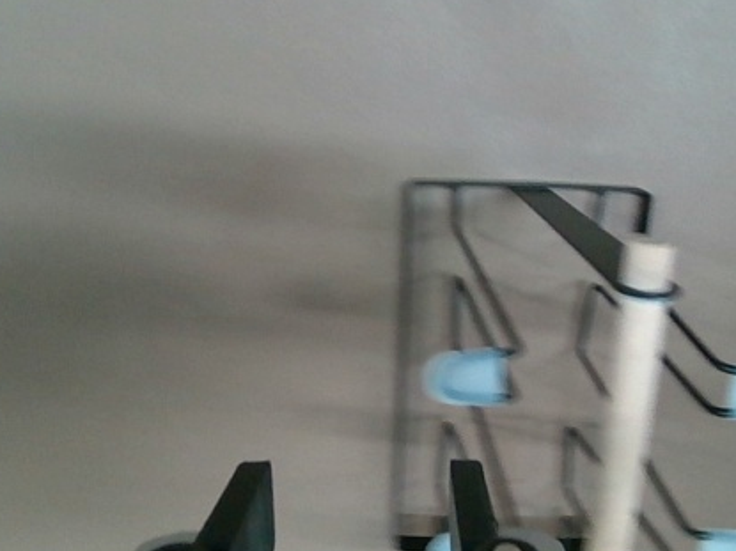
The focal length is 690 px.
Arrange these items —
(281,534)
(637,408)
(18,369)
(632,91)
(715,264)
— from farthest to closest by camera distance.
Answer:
(281,534) → (18,369) → (715,264) → (632,91) → (637,408)

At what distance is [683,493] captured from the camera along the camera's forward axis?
1.385 feet

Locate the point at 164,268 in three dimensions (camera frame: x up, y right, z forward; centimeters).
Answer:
(0.4, -11.3, 38.8)

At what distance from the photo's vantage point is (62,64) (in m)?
0.36

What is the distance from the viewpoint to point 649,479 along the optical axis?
1.371 feet

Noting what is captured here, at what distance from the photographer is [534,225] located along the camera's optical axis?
37.4 centimetres

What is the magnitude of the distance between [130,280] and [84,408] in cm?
8.6

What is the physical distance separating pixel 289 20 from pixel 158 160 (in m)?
0.10

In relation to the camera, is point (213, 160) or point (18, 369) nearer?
point (213, 160)

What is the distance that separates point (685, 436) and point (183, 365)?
302 mm

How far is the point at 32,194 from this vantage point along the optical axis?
37.7 cm

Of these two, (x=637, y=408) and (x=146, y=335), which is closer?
(x=637, y=408)

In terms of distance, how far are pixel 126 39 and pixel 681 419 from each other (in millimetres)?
379

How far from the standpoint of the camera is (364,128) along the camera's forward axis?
0.36 meters

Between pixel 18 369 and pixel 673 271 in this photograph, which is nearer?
pixel 673 271

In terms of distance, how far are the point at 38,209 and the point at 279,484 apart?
0.693 feet

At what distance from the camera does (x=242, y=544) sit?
0.14 metres

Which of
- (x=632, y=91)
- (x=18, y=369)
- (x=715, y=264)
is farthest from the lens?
(x=18, y=369)

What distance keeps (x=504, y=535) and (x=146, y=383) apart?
12.74 inches

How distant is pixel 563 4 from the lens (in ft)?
1.11

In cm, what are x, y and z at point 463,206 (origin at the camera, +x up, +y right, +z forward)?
(3.8, 5.2, 37.2)

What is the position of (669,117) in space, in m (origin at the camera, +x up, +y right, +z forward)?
(0.084, 0.161, 0.354)

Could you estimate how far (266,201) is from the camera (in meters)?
0.38
